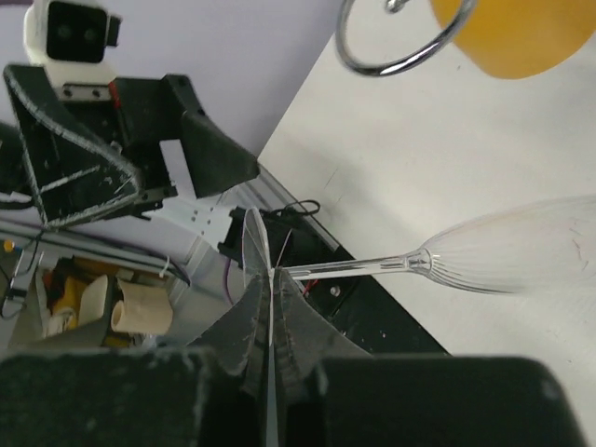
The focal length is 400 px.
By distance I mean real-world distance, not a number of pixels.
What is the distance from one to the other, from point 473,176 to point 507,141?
49 mm

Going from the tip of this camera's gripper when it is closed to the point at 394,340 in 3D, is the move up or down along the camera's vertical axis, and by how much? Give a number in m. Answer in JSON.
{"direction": "down", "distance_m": 0.117}

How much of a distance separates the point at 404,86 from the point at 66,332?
2.067 meters

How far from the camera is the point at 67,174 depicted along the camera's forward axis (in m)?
0.240

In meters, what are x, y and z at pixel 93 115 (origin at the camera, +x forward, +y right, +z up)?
(0.286, -0.150, 0.079)

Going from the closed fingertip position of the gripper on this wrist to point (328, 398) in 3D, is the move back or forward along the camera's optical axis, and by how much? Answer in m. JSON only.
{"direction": "back", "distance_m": 0.118}

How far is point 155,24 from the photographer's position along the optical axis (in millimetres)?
621

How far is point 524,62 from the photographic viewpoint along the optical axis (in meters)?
0.256

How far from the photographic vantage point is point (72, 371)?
3.1 centimetres

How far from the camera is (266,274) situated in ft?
0.438

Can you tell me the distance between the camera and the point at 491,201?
0.437 metres

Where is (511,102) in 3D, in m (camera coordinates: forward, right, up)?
(0.453, 0.234, 0.132)

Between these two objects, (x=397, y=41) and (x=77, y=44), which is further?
(x=397, y=41)

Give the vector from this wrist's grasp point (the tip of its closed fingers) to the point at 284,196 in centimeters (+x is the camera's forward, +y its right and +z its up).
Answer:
(54.4, -1.5, 6.6)

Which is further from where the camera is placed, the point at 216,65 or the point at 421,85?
the point at 216,65

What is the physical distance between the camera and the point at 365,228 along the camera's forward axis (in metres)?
0.550

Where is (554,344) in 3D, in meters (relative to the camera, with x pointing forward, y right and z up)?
(0.361, 0.224, -0.106)

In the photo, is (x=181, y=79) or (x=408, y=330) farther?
(x=408, y=330)

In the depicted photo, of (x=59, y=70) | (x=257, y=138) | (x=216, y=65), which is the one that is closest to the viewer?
(x=59, y=70)

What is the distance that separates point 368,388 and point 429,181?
0.497 meters

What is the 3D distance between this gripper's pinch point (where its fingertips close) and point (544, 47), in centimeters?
22.1

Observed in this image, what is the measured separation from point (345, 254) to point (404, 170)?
136mm

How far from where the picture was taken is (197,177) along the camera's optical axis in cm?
30.3

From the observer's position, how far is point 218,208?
53.9 centimetres

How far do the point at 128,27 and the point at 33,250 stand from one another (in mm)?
410

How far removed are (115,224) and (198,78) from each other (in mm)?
319

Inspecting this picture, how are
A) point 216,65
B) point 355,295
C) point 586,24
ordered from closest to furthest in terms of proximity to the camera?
point 586,24
point 355,295
point 216,65
